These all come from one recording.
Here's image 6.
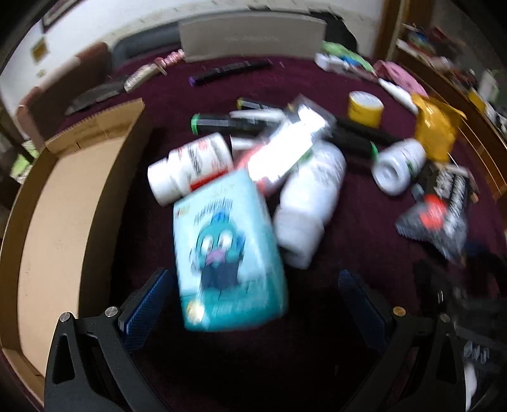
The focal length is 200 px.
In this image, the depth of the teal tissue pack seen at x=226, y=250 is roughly 86 mm.
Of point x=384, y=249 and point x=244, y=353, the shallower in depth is point x=244, y=353.
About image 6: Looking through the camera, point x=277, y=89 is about 217 mm away.
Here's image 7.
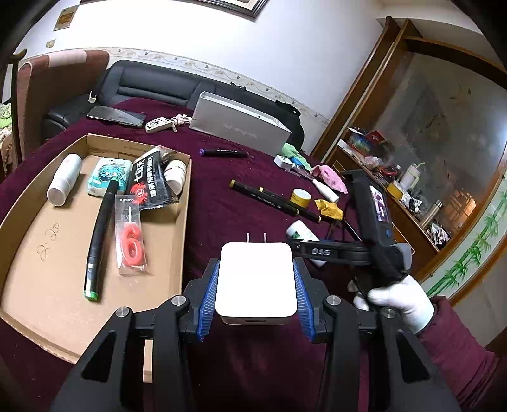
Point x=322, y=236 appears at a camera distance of 375 mm.
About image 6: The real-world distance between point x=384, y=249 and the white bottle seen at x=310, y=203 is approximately 73 mm.
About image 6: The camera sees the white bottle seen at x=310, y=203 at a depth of 102 mm.
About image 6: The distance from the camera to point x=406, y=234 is 119 mm.
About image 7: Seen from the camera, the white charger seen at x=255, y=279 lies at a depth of 97 mm.
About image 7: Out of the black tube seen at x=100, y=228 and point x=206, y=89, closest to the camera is the black tube seen at x=100, y=228.
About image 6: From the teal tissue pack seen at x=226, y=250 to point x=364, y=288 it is 69 mm.
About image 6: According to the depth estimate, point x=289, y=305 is 103 mm from the camera.
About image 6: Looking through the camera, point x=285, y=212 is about 102 mm away.
